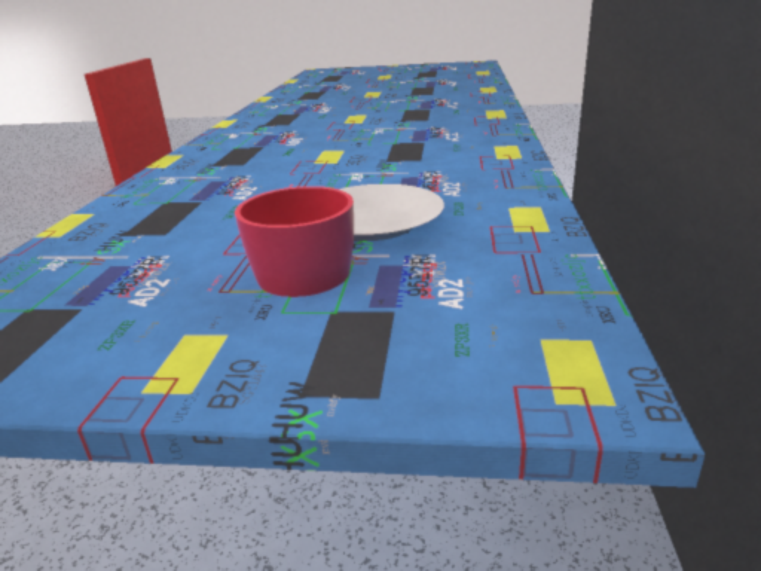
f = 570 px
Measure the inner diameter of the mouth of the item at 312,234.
3.8 in

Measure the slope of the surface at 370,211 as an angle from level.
2°

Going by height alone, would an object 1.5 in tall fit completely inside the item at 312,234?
yes

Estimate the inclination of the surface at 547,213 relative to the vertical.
90°

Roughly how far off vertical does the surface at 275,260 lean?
7°

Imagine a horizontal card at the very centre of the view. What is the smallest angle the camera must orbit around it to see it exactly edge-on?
28°

